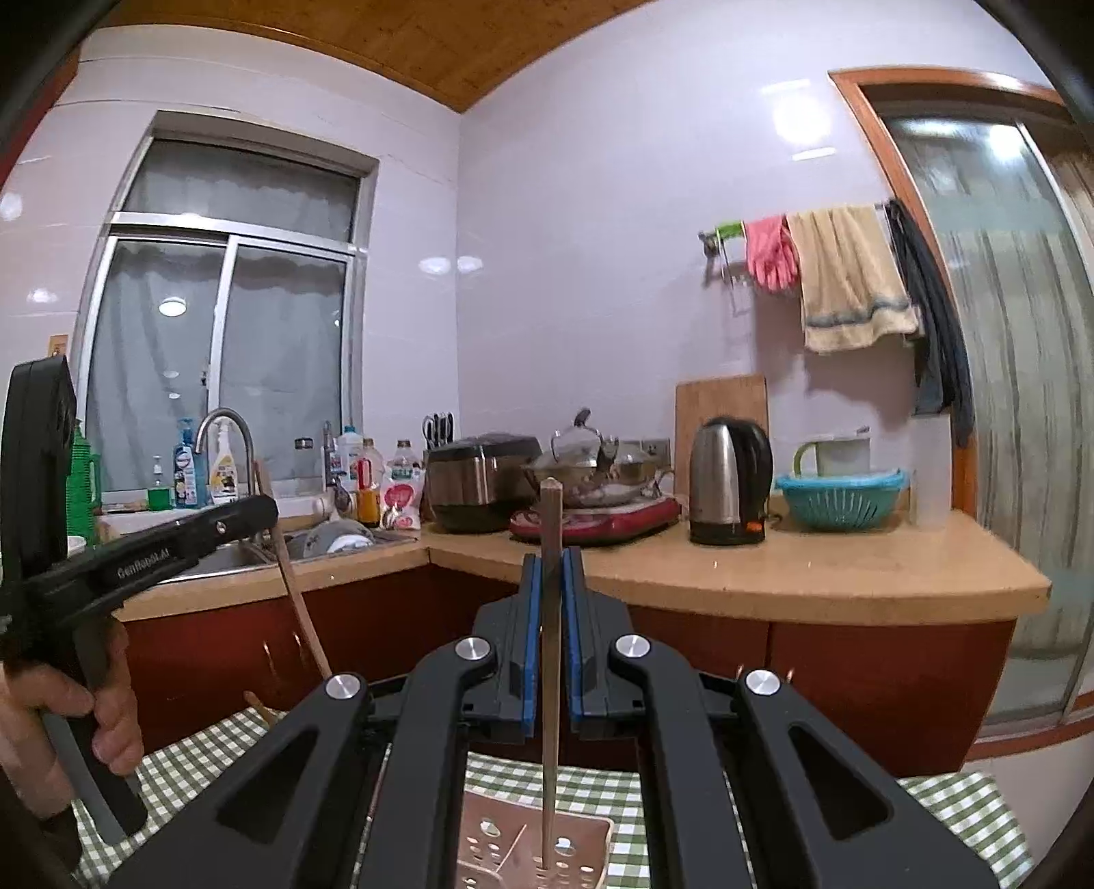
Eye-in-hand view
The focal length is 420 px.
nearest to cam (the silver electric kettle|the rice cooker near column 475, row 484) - The silver electric kettle.
